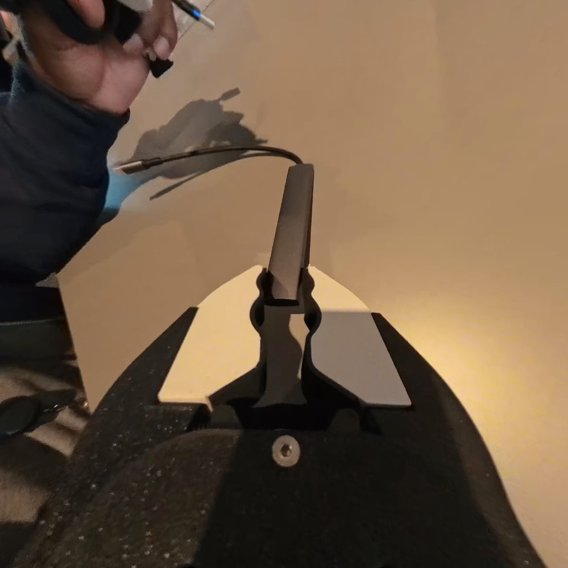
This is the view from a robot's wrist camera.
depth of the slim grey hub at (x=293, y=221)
6.2 inches
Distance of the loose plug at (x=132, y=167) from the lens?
10.4 inches
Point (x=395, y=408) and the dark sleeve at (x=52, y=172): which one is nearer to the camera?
point (x=395, y=408)
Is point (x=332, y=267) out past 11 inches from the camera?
no
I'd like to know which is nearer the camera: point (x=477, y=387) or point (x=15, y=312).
point (x=477, y=387)
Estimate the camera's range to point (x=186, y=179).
10.4 inches
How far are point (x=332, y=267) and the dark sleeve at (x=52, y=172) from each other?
11.5 inches
